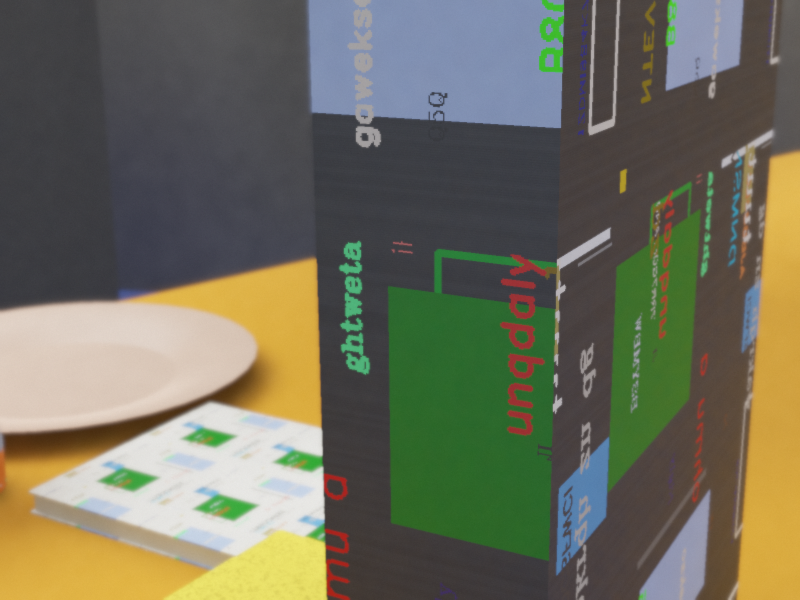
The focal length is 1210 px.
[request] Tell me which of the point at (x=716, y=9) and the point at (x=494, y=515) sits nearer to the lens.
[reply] Looks like the point at (x=494, y=515).
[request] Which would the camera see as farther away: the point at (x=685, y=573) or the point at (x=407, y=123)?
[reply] My answer is the point at (x=685, y=573).
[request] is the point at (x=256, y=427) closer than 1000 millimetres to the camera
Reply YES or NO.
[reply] YES
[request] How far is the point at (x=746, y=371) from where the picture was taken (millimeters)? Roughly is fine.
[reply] Estimated at 445 millimetres.
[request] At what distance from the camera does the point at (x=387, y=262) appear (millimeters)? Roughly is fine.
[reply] The point at (x=387, y=262) sits about 276 millimetres away.
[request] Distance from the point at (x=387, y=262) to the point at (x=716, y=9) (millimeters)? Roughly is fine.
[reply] They're about 137 millimetres apart.
